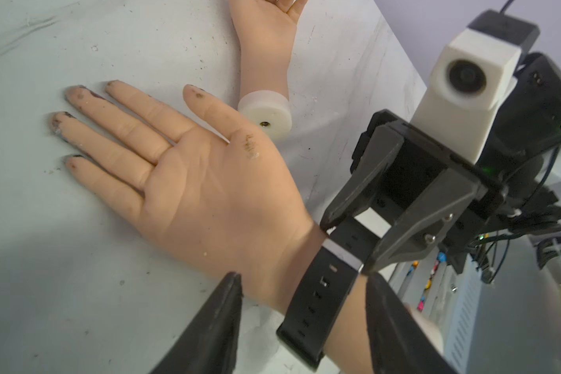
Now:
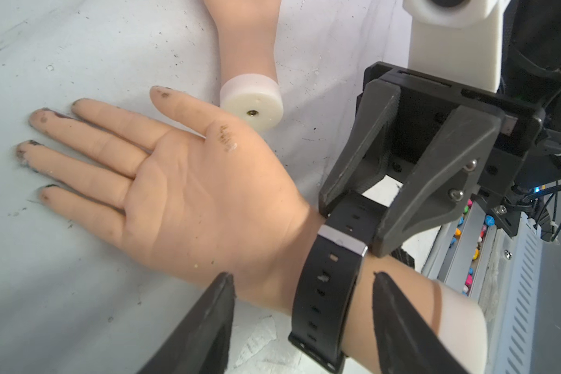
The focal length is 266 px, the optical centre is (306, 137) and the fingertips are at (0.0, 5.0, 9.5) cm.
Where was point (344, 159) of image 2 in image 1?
[350, 187]
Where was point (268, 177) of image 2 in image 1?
[281, 188]
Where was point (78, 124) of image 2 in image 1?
[111, 106]
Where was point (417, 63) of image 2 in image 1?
[419, 122]
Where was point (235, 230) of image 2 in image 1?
[246, 229]
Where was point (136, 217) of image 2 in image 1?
[155, 199]
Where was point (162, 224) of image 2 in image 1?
[178, 211]
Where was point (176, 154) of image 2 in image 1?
[198, 150]
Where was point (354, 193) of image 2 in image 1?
[351, 217]
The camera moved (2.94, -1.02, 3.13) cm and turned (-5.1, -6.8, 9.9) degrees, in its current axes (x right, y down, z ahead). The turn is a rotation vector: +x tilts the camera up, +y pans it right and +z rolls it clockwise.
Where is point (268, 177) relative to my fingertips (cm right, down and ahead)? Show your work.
Same point in image 1: (281, 188)
Lens distortion: small
Corrected for the turn = (281, 188) rotated by (5.1, 6.8, -9.9) degrees = (320, 165)
Parallax in x = 320 - 268 = 52 px
Pixels from centre = 320 - 306 = 14 px
Depth = (focal length · move right - pixels from centre · move ahead) / parallax = (266 · 2.94 - 14 · 3.13) / 52 = (782.04 - 43.82) / 52 = 738.22 / 52 = 14.2 cm
Right of the camera = (x - centre x) · depth / focal length = (268 - 306) · 14.2 / 266 = -2.0 cm
Down from the camera = (y - centre y) · depth / focal length = (177 - 137) · 14.2 / 266 = 2.1 cm
From the fingertips = (right, down, depth) - fingertips = (-2.0, 2.1, 14.2) - (0.0, 5.0, 9.5) = (-2.0, -2.9, 4.7) cm
Would the fingertips close on that exact spot? no
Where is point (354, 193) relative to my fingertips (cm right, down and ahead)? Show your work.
Same point in image 1: (351, 217)
Lens distortion: small
Corrected for the turn = (351, 217) rotated by (5.1, 6.8, -9.9) degrees = (394, 182)
Parallax in x = 394 - 354 = 40 px
Pixels from centre = 394 - 306 = 88 px
Depth = (focal length · move right - pixels from centre · move ahead) / parallax = (266 · 2.94 - 88 · 3.13) / 40 = (782.04 - 275.44) / 40 = 506.6 / 40 = 12.7 cm
Right of the camera ≈ 2.3 cm
Down from the camera ≈ 2.5 cm
From the fingertips = (right, down, depth) - fingertips = (2.3, 2.5, 12.7) - (0.0, 5.0, 9.5) = (2.3, -2.5, 3.2) cm
Would the fingertips close on that exact spot? no
